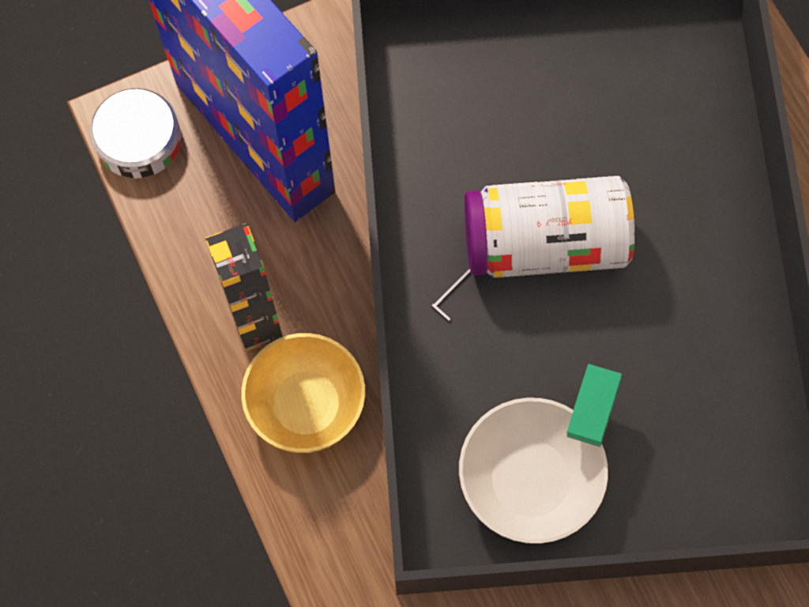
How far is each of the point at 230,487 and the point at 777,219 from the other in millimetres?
1038

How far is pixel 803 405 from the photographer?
4.756ft

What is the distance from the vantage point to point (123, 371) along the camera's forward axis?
2.327 m

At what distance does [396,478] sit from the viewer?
4.693 feet

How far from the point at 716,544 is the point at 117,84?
73.7cm

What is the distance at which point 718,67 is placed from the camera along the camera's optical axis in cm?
156.8

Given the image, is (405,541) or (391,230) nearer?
(405,541)

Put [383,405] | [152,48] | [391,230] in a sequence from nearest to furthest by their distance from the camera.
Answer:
[383,405] → [391,230] → [152,48]

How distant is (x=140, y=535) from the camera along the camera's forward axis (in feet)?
7.363

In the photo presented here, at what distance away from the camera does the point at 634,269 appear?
149.6 cm

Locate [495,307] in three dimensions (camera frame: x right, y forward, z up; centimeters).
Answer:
(8.7, 148.5, -0.4)

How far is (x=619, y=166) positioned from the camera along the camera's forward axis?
153.3 cm

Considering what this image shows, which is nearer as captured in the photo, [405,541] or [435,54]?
[405,541]

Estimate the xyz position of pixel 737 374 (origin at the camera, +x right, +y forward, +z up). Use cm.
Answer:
(31.1, 146.0, -6.6)

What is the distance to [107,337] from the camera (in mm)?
2345

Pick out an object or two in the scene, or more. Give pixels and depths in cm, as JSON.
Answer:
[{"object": "hex key", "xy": [447, 293], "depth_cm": 148.7}, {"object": "box", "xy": [254, 91], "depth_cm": 130.0}]

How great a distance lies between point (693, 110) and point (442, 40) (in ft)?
0.854

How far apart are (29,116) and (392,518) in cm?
135.4
